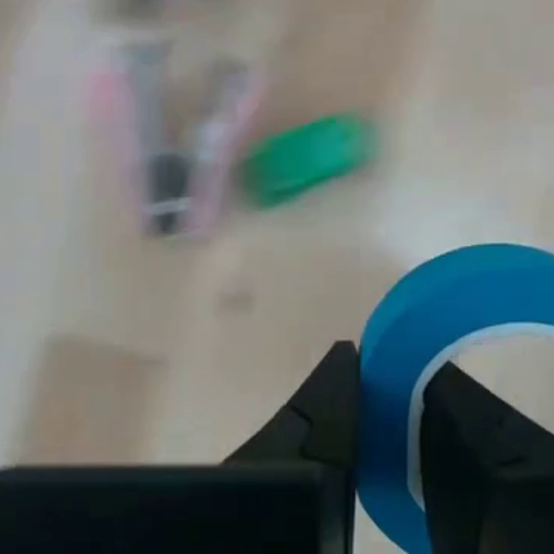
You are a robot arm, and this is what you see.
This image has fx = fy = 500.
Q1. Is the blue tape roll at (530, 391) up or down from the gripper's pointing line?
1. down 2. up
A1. 1

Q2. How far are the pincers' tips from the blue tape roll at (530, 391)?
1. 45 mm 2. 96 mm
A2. 2

